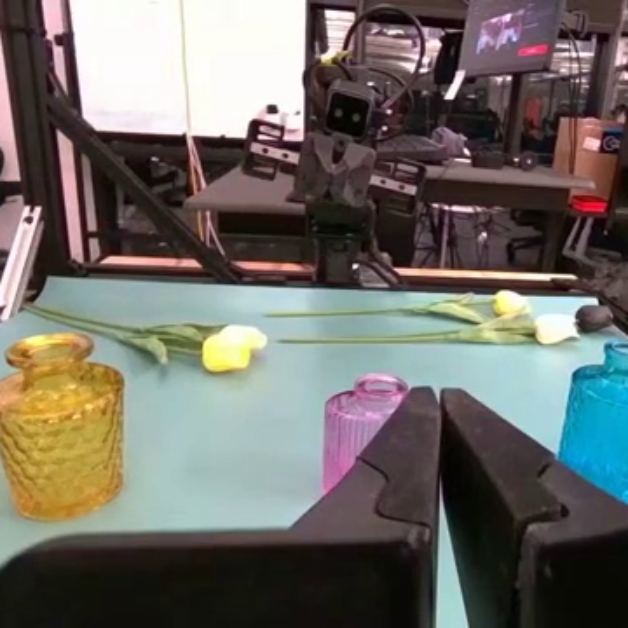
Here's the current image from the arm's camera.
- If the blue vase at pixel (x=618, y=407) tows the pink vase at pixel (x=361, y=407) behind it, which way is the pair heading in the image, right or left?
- right
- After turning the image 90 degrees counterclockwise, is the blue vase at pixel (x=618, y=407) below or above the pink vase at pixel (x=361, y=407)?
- above
